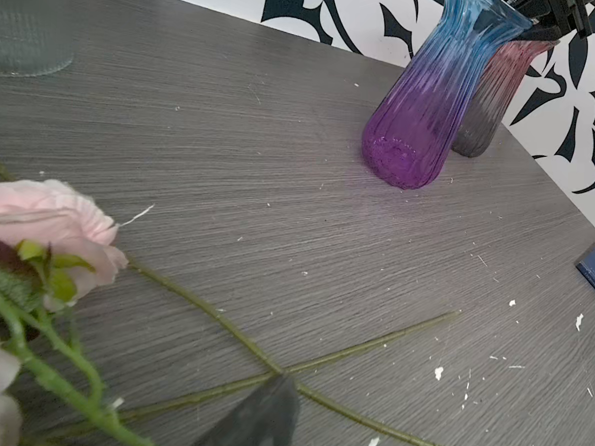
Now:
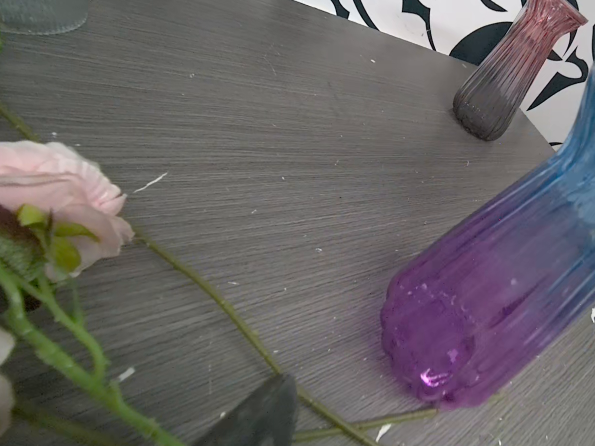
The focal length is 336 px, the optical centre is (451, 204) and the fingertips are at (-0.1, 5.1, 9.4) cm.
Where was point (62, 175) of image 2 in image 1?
[60, 211]
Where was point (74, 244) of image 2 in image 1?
[70, 275]
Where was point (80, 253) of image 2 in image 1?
[76, 283]
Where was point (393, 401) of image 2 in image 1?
[380, 418]
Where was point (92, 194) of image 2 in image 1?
[87, 226]
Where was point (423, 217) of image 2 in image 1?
[408, 235]
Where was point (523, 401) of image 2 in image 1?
[509, 412]
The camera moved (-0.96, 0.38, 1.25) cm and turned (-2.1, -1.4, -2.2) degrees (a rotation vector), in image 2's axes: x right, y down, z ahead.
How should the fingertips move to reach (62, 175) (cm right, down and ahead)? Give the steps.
Match in image 1: (60, 211)
Lens distortion: small, but non-square pixels can throw off triangulation
Depth by eye ≈ 14.9 cm
Right of the camera = (x - centre x) * depth / focal length = (62 - 451) * 14.9 / 336 = -17.3 cm
Down from the camera = (y - centre y) * depth / focal length = (175 - 204) * 14.9 / 336 = -1.3 cm
Offset = (right, down, depth) - fingertips = (-17.3, -1.3, 14.9) - (-0.1, 5.1, 9.4) = (-17.2, -6.4, 5.5) cm
Between the fingers? no
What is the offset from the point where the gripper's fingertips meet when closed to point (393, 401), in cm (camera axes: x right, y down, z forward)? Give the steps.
Match in image 1: (380, 418)
Lens distortion: small
With the camera's turn undone = (380, 418) rotated by (2.1, 1.4, 2.2) degrees = (382, 397)
Parallax in x = 382 - 393 = -11 px
Pixels from centre = 382 - 451 = -69 px
Depth = (focal length * move right - pixels from centre * move ahead) / parallax = (336 * (-0.96) - (-69) * 1.25) / (-11) = (-322.56 - (-86.25)) / (-11) = -236.31 / (-11) = 21.5 cm
Right of the camera ≈ -3.7 cm
Down from the camera ≈ 11.9 cm
Offset = (right, down, depth) - fingertips = (-3.7, 11.9, 21.5) - (-0.1, 5.1, 9.4) = (-3.6, 6.8, 12.1) cm
Between the fingers? no
